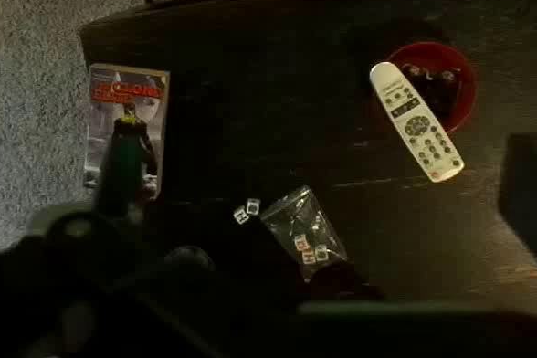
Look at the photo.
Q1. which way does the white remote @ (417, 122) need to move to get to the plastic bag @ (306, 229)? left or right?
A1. left

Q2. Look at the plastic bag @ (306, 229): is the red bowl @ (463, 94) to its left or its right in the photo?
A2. right

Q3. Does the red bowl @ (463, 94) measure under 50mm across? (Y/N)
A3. N

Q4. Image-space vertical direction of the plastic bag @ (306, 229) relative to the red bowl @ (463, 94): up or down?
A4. down

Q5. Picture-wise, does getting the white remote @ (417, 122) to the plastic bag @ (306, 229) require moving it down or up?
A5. down

